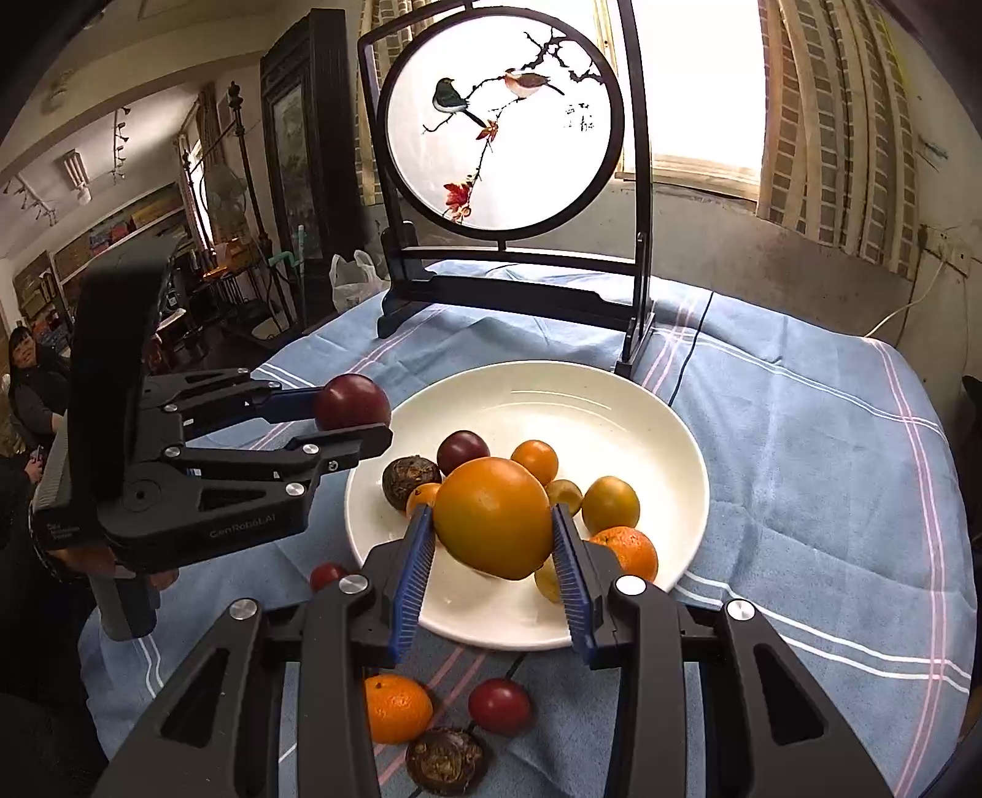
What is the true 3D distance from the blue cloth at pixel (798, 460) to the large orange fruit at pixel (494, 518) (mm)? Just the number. 312
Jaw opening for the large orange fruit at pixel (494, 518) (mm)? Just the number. 36
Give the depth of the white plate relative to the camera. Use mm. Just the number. 315
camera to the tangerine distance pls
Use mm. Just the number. 140
